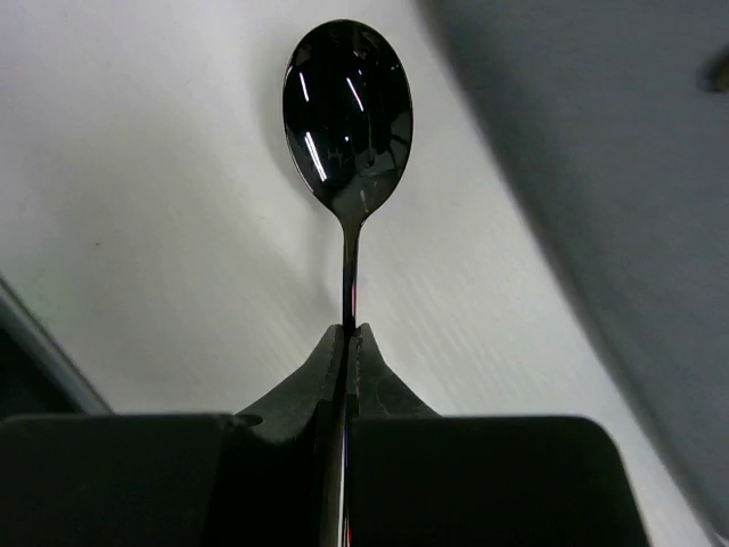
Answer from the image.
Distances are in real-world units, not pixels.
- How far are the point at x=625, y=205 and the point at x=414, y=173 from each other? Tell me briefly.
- Estimated: 8.4 cm.
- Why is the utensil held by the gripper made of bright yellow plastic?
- It isn't bright yellow; the utensil is dark and shiny.
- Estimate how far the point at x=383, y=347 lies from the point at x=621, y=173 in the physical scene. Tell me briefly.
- Looks like 11.7 cm.
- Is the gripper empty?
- No, its jaws are closed around the handle of a utensil.
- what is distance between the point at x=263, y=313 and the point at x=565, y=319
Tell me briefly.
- Best guess: 12.7 cm.
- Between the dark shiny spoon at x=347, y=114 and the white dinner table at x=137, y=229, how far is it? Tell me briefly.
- Around 10.6 cm.
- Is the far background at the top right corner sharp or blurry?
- Blurry
